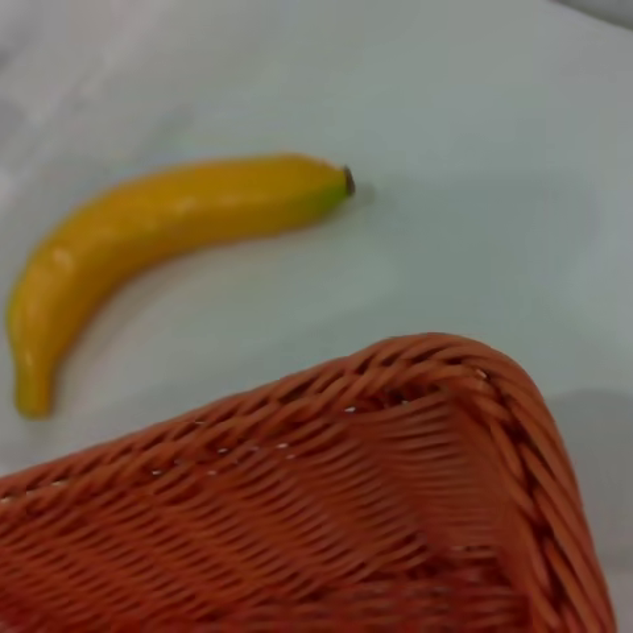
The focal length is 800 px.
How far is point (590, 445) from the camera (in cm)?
29.6
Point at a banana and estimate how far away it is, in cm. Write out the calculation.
Position in the image: (154, 238)
Opposite edges: (10, 349), (284, 154)
Span in pixels = √((284 − 10)² + (349 − 154)²) = 336 px
True span ≈ 14.6 cm
Distance = focal length × true span / span in pixels = 800 × 14.6 / 336 = 34.8 cm
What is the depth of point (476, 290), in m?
0.34
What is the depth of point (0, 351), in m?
0.39
